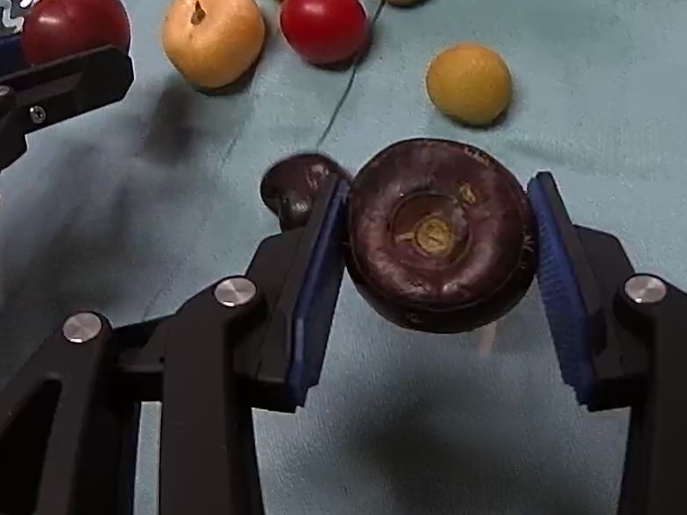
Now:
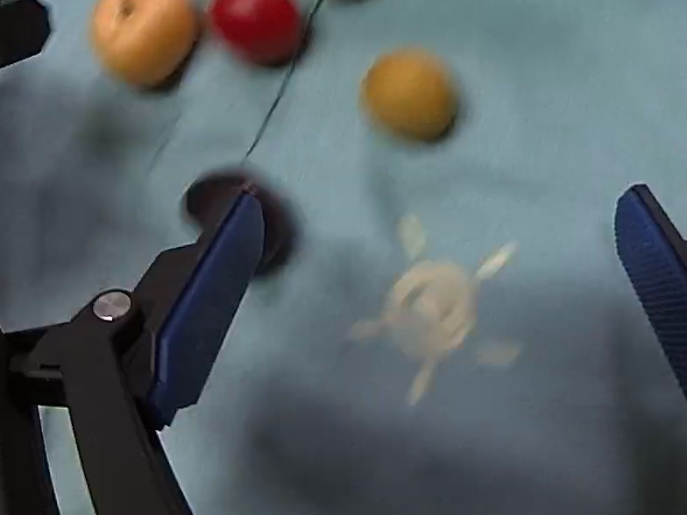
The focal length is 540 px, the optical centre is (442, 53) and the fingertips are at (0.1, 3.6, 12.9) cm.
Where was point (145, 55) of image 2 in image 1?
[216, 59]
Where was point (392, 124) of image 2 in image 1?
[453, 111]
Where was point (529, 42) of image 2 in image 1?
[571, 36]
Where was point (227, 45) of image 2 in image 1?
[294, 48]
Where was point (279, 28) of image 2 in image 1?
[347, 30]
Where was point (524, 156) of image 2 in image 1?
[573, 135]
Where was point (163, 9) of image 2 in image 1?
[233, 16]
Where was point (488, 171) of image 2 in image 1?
[542, 148]
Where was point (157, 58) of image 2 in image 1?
[228, 61]
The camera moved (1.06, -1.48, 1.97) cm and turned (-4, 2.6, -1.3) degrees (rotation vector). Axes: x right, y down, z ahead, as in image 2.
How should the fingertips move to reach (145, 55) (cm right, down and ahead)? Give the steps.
In image 1: (216, 59)
Lens distortion: too large to triangulate
Depth by eye ≈ 16.7 cm
Right of the camera ≈ -10.3 cm
Down from the camera ≈ 0.1 cm
Offset = (right, down, depth) - fingertips = (-10.3, 0.1, 16.7) - (0.1, 3.6, 12.9) = (-10.4, -3.5, 3.8) cm
Between the fingers? no
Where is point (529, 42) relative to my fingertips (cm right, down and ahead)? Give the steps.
In image 1: (571, 36)
Lens distortion: small
Corrected for the turn = (571, 36) rotated by (4, -2.6, 1.3) degrees = (547, 1)
Shift in y = 1 - 42 = -41 px
Pixels from centre = 1 - 53 = -52 px
Depth = (focal length × move down - pixels from centre × move ahead) / shift = (540 × (-1.48) - (-52) × 1.97) / (-41) = (-799.2 - (-102.44)) / (-41) = -696.76 / (-41) = 17.0 cm
Right of the camera = (x - centre x) × depth / focal length = (529 - 442) × 17.0 / 540 = 2.7 cm
Down from the camera = (y - centre y) × depth / focal length = (42 - 53) × 17.0 / 540 = -0.3 cm
Offset = (right, down, depth) - fingertips = (2.7, -0.3, 17.0) - (0.1, 3.6, 12.9) = (2.6, -3.9, 4.1) cm
Between the fingers? no
